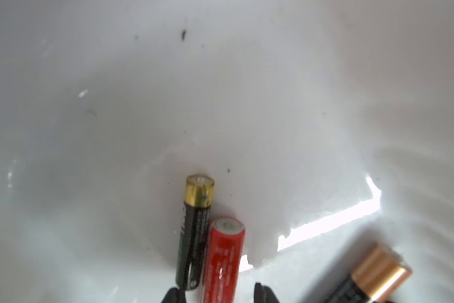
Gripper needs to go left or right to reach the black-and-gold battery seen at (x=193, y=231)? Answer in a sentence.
Relative to the gripper, the black-and-gold battery seen at (x=193, y=231) is on the left.
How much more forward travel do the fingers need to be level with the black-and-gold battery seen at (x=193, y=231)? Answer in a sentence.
The black-and-gold battery seen at (x=193, y=231) lies ahead of the gripper tips, along the gripper axis, by 1.2 cm.
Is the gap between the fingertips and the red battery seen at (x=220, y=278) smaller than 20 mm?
yes
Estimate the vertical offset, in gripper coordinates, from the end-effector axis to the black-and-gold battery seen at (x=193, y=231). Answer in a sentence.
The gripper's vertical error to the black-and-gold battery seen at (x=193, y=231), expressed in its own frame, is 2.1 cm up.
